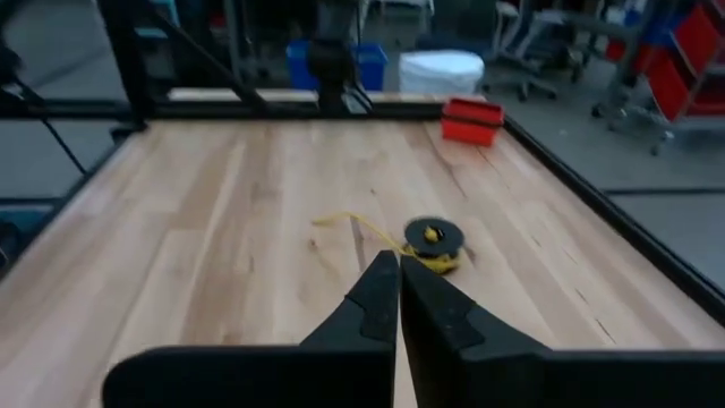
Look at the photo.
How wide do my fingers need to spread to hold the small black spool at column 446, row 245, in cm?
around 6.5 cm
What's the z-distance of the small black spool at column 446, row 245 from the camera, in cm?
around 39.8 cm
